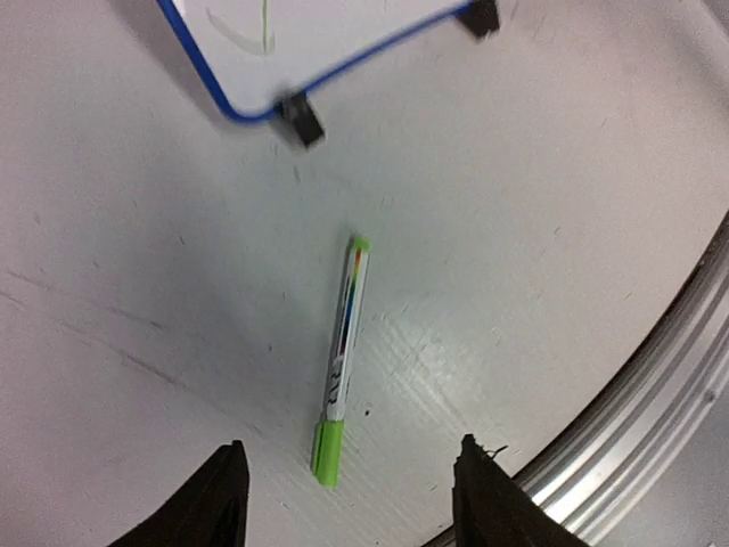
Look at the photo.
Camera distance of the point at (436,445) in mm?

238 millimeters

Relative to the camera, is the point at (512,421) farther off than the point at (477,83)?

No

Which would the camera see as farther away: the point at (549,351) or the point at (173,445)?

The point at (549,351)

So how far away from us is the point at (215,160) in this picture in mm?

253 millimeters

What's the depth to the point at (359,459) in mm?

232 millimeters

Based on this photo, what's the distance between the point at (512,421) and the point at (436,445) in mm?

58 millimeters

